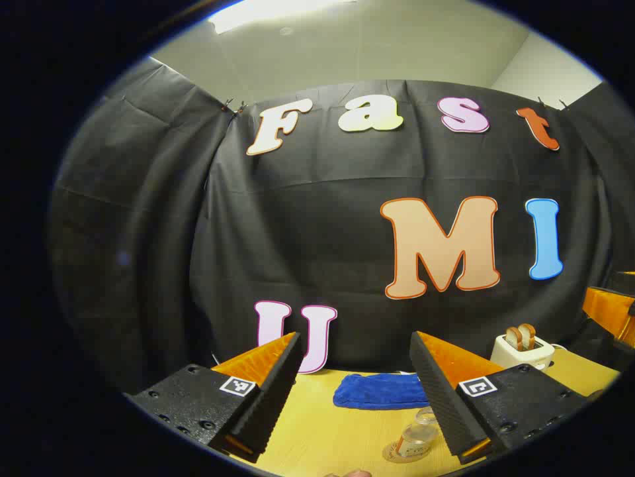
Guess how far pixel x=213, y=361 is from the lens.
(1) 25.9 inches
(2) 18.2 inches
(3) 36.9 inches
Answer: 1
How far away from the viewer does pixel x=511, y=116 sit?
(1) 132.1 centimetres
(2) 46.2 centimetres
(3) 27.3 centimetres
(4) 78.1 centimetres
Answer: 2
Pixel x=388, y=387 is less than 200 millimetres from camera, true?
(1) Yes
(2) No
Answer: 2
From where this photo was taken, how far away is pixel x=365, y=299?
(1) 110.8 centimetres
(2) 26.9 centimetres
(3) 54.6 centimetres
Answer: 3
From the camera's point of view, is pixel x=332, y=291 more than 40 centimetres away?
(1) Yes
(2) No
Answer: 1
